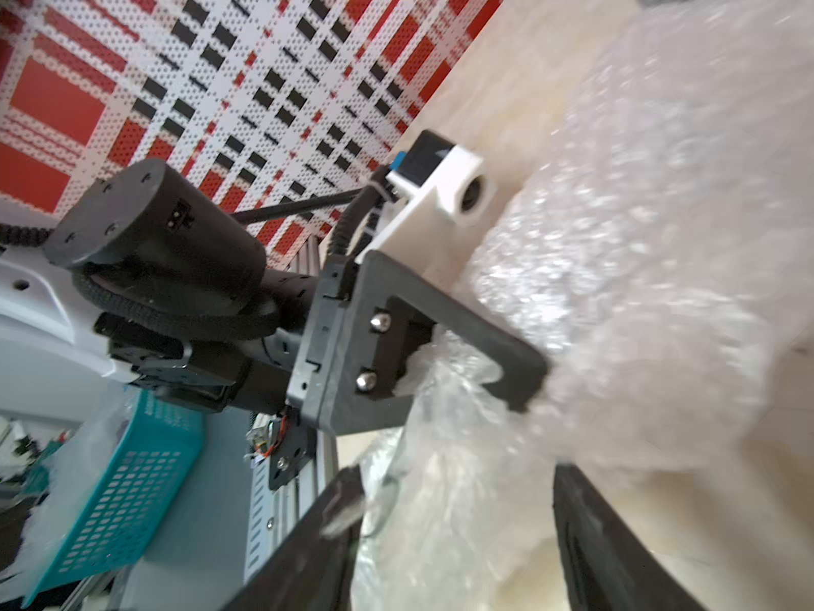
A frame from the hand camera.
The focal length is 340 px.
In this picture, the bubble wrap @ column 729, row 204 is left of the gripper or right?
Right.
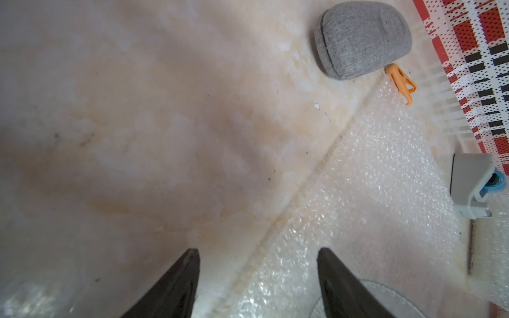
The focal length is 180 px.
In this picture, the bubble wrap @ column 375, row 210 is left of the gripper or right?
Right.
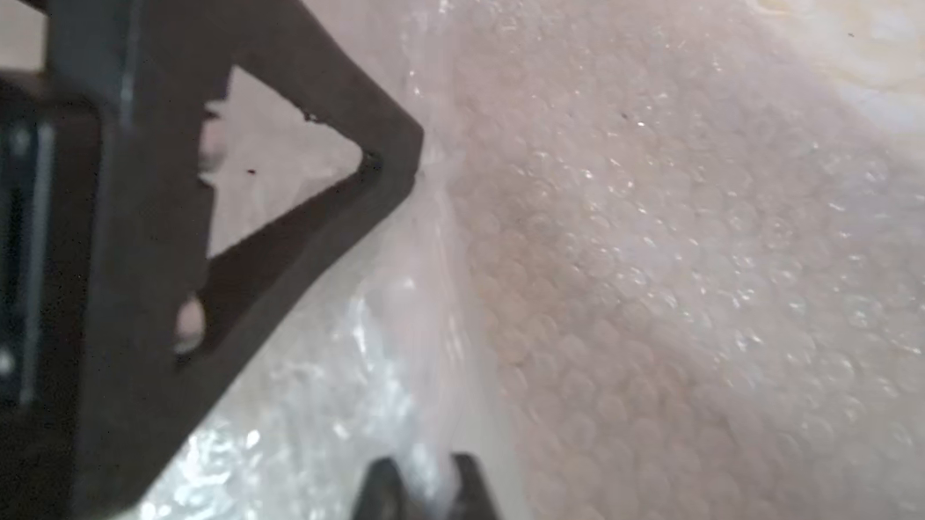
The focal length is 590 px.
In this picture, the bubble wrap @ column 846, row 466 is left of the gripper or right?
Right.
